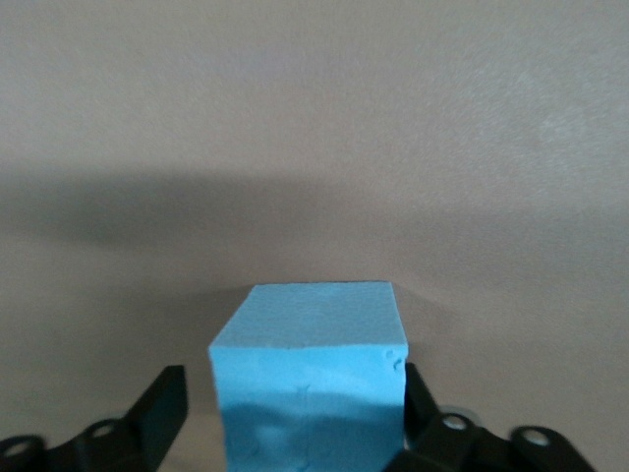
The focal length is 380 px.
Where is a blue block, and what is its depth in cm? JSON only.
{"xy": [309, 358], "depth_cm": 11.5}
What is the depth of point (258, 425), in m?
0.12
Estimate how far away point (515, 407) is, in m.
0.17
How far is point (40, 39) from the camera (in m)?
0.16
